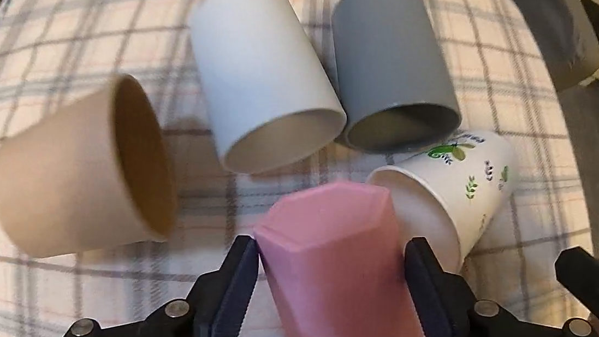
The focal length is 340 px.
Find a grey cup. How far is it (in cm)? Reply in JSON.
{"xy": [396, 91], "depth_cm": 17.0}
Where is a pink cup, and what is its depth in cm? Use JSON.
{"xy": [329, 244], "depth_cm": 10.4}
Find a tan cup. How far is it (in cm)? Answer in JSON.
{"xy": [86, 180], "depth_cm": 11.1}
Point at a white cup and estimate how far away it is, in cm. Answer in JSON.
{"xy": [447, 193], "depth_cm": 15.4}
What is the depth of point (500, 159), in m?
0.18
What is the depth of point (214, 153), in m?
0.21
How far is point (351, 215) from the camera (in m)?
0.11
